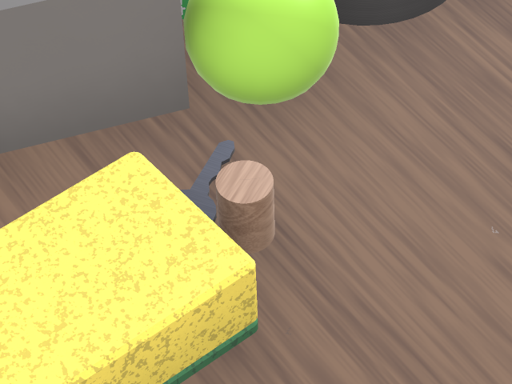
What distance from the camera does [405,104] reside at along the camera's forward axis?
24.36 inches

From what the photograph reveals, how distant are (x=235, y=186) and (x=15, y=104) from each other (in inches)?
4.02

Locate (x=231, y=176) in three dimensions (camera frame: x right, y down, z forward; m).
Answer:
(-0.009, -0.006, 0.554)

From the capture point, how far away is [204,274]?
1.674ft

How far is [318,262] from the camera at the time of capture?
0.564 meters

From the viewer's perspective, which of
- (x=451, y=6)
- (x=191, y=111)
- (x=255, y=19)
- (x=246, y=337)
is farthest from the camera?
(x=451, y=6)

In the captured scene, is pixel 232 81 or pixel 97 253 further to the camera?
pixel 232 81

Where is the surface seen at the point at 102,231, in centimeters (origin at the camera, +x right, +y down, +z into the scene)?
(-5.5, 1.4, 52.4)

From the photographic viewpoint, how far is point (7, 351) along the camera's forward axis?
1.610 ft

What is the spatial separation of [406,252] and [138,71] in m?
0.131

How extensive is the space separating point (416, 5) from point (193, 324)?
0.212 meters

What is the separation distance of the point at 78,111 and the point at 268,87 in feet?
0.261

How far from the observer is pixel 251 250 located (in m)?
0.566

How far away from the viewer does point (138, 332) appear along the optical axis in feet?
1.622

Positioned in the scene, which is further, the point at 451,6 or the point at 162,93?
the point at 451,6

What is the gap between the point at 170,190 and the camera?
1.760 ft

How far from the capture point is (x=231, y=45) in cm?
58.1
